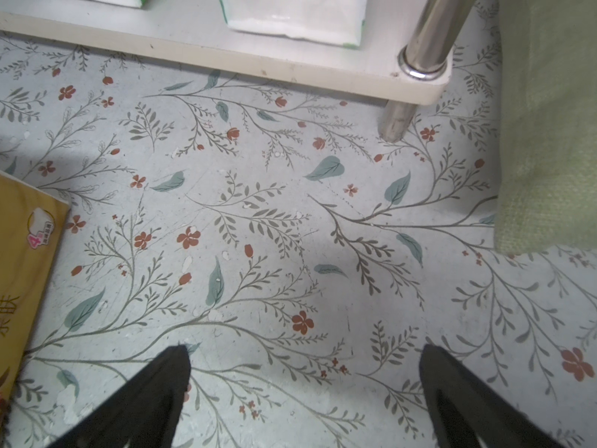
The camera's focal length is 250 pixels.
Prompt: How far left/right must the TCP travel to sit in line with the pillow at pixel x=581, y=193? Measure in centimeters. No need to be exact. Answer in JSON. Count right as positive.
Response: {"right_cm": 12}

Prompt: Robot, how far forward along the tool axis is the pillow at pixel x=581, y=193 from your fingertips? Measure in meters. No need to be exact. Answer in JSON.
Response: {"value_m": 0.04}

